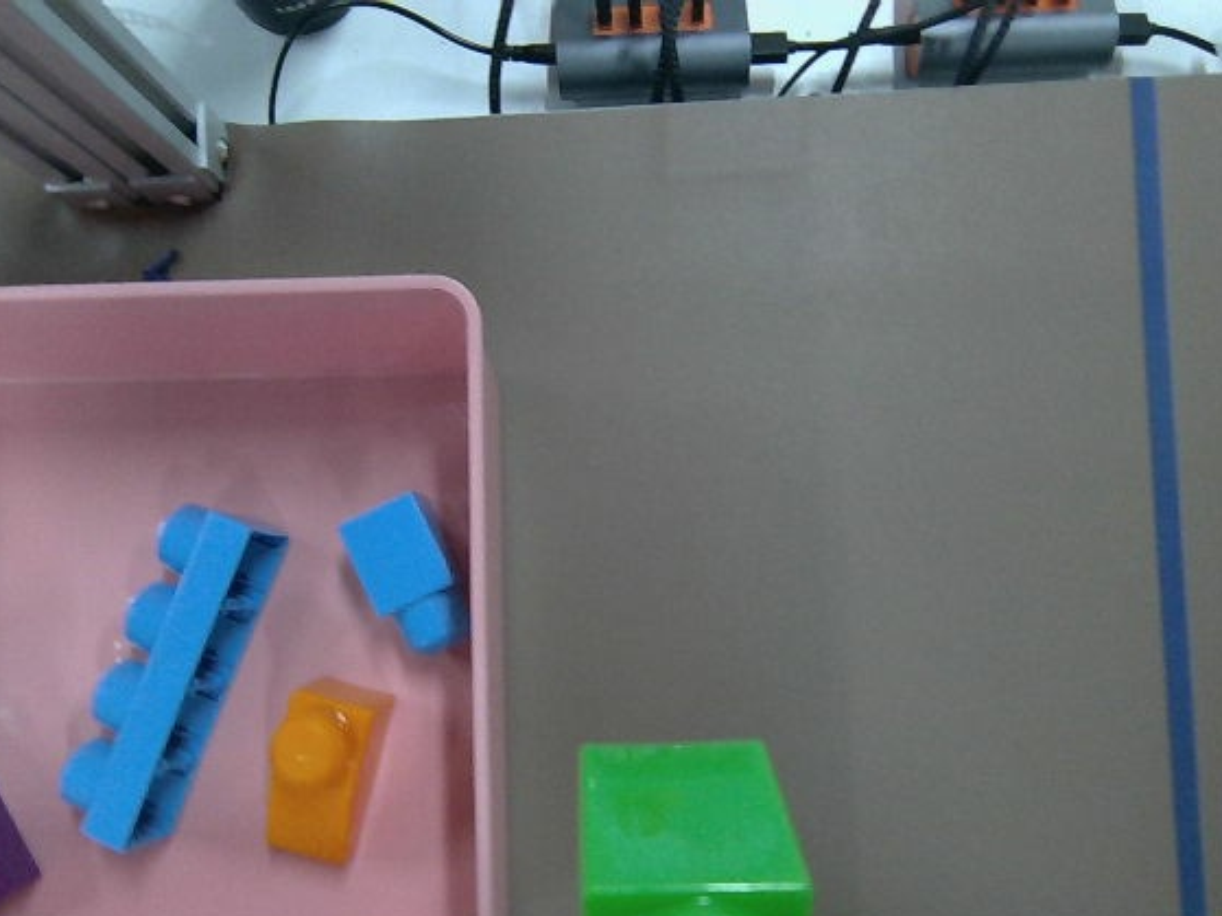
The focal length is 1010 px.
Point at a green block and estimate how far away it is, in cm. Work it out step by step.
Location: (698, 884)
Endpoints: (581, 899), (811, 894)
Size in pixels = √((811 − 581)² + (899 − 894)²) = 230 px
Actual size ≈ 2.9 cm
Distance from the camera = focal length × actual size ÷ size in pixels = 1010 × 2.9 ÷ 230 = 12.7 cm
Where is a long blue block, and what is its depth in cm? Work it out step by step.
Location: (158, 705)
Endpoints: (102, 842), (231, 520)
Size in pixels = √((231 − 102)² + (842 − 520)²) = 347 px
Actual size ≈ 12.6 cm
Distance from the camera = focal length × actual size ÷ size in pixels = 1010 × 12.6 ÷ 347 = 36.7 cm
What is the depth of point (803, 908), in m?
0.13
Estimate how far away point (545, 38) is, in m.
0.52
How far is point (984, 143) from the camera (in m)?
0.41
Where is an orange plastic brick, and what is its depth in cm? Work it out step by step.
Location: (329, 737)
Endpoints: (296, 851), (345, 683)
Size in pixels = √((345 − 296)² + (851 − 683)²) = 175 px
Actual size ≈ 6.4 cm
Distance from the camera = focal length × actual size ÷ size in pixels = 1010 × 6.4 ÷ 175 = 36.9 cm
